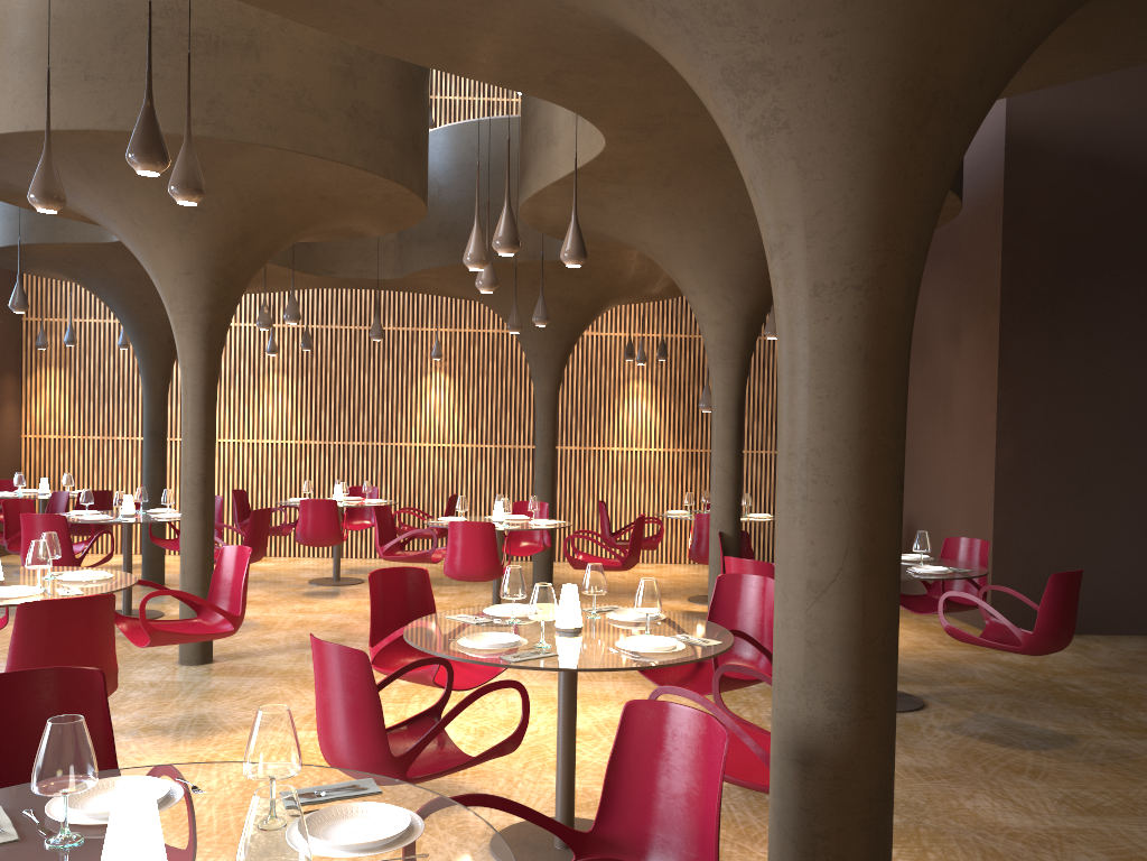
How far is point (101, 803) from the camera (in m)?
2.597
